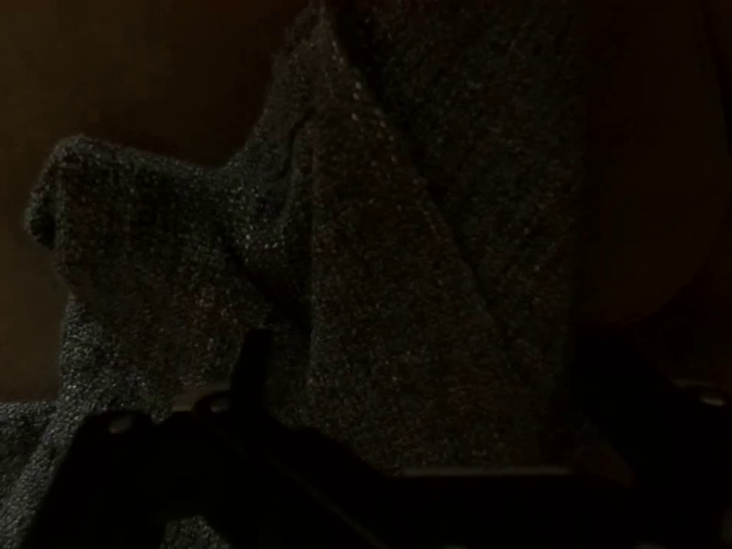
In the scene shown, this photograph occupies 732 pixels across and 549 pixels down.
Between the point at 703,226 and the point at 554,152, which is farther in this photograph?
the point at 703,226

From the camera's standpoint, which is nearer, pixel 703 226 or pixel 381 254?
pixel 381 254

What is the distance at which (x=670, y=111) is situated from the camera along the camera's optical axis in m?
0.311

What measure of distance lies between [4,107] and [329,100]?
0.159 metres

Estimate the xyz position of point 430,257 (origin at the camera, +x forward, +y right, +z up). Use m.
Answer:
(0.206, 0.023, 0.006)

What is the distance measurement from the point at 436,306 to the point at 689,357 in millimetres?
208

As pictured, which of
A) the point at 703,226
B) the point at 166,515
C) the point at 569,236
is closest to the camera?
the point at 166,515

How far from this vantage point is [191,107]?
0.257 m

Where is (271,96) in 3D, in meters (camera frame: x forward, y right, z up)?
(0.238, -0.041, 0.076)

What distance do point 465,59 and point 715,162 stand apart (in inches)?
7.96

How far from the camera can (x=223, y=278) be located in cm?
22.5

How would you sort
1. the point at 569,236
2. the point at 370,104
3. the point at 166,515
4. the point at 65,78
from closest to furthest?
the point at 166,515 < the point at 370,104 < the point at 569,236 < the point at 65,78

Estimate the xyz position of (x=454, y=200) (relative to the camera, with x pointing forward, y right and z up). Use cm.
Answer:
(20.7, 3.2, 2.7)

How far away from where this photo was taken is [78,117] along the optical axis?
24.9 centimetres

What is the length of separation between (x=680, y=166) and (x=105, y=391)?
1.061 ft

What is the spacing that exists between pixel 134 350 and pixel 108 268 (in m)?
0.051

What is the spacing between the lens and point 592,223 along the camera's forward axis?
315 millimetres

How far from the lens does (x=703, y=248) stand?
1.119 ft

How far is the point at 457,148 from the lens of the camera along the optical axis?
0.674 feet

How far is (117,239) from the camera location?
0.214 m

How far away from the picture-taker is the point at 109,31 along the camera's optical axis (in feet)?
0.797

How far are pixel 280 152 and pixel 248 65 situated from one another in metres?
0.050

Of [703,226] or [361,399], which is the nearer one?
[361,399]
